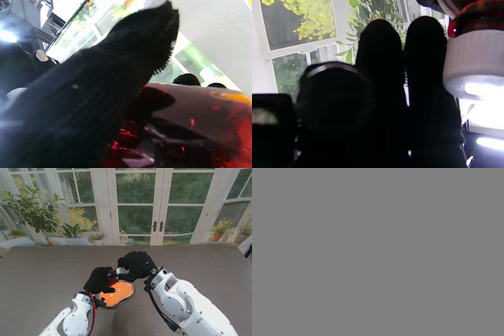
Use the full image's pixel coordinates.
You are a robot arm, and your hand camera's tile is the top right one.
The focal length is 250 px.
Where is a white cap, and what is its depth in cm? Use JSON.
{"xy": [487, 63], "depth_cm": 7.6}
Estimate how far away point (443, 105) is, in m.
0.100
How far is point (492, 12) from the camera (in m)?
0.083
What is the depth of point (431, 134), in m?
0.098
